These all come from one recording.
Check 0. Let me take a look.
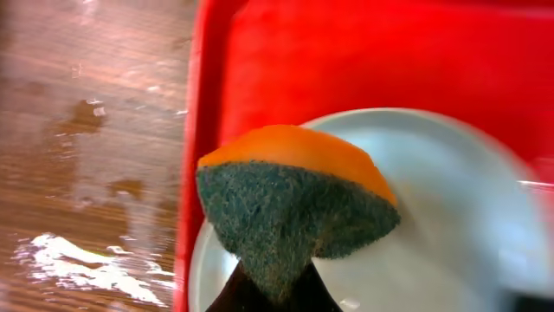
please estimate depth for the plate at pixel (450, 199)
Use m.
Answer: 0.156 metres
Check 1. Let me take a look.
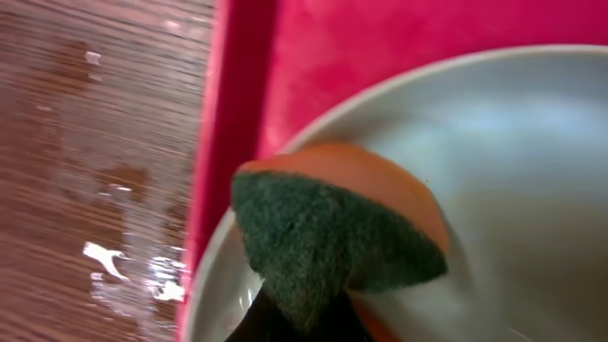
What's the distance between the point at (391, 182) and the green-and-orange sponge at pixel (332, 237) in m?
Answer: 0.026 metres
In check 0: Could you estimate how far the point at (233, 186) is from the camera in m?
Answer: 0.076 metres
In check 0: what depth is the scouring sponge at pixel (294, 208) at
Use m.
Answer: 0.073 metres
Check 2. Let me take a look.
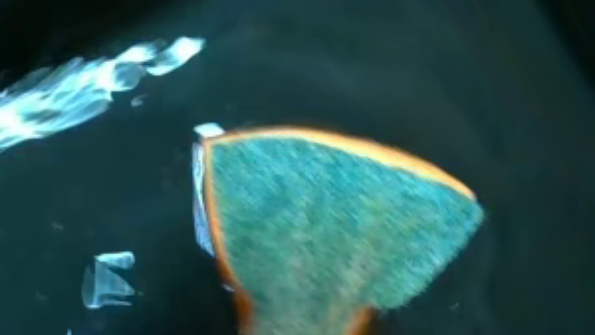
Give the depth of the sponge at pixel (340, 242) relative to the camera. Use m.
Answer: 0.127 metres
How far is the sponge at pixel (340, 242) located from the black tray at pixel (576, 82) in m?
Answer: 0.084 metres
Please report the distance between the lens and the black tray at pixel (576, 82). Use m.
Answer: 0.175 metres
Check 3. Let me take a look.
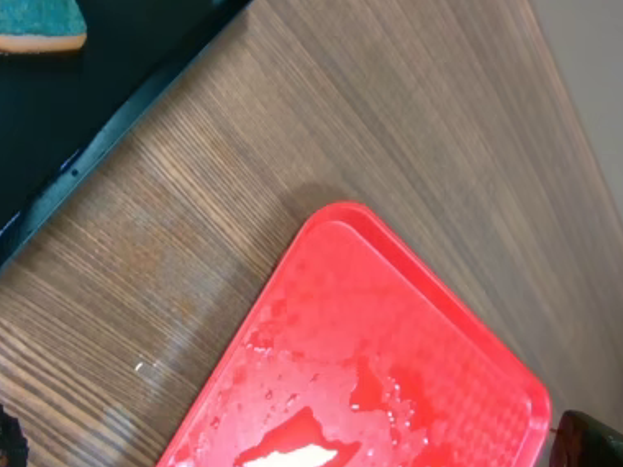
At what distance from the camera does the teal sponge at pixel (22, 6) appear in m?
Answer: 0.240 metres
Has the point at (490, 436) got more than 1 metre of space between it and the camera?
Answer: nope
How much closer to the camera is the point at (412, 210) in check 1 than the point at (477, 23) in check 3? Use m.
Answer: 0.392 metres
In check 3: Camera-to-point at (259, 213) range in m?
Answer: 0.361 metres
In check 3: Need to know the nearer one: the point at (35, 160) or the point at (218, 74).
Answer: the point at (35, 160)
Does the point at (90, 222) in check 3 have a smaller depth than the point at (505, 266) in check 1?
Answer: nope
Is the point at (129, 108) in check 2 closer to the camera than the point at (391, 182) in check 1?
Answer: nope
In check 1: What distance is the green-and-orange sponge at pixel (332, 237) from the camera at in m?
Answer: 0.072 metres
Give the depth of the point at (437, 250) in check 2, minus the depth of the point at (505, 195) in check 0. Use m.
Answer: -0.023 metres
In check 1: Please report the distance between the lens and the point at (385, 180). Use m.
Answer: 0.086 metres
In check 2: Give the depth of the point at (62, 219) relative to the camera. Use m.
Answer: 0.144 metres
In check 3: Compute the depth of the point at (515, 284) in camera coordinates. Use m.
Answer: 0.541 metres
